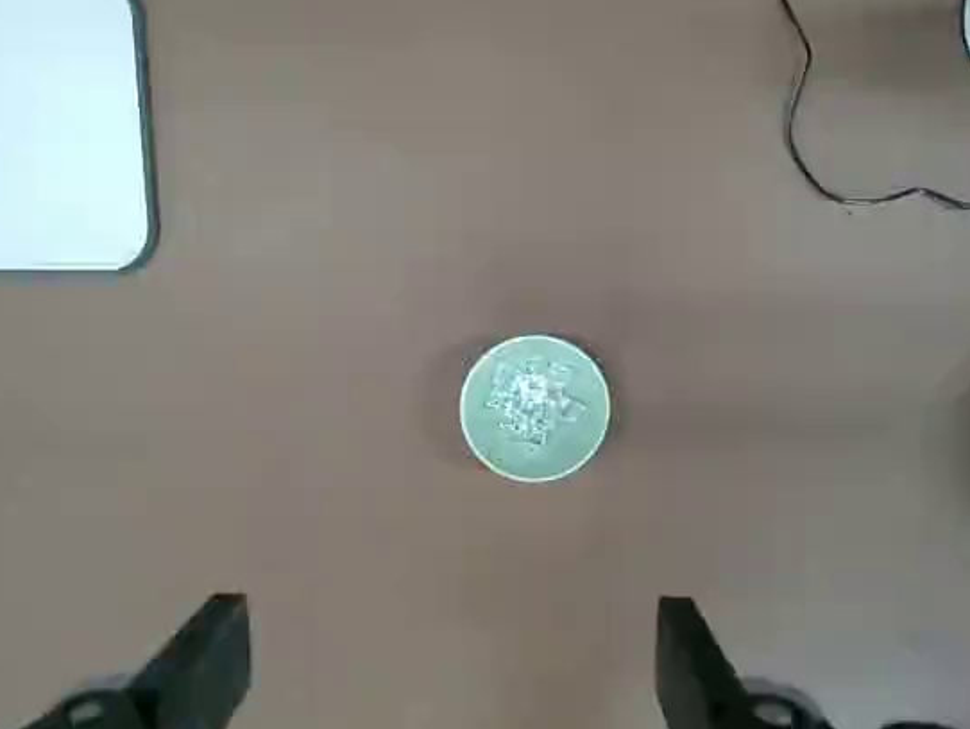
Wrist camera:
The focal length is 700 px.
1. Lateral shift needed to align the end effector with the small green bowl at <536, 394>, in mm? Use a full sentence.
The lateral offset of the small green bowl at <536, 394> from the gripper fingertips is 36 mm to the right.
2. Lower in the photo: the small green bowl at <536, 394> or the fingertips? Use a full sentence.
In the photo, the fingertips appear lower than the small green bowl at <536, 394>.
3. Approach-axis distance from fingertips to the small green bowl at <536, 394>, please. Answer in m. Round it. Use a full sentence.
The forward distance from the fingertips along the approach axis to the small green bowl at <536, 394> is 0.42 m.
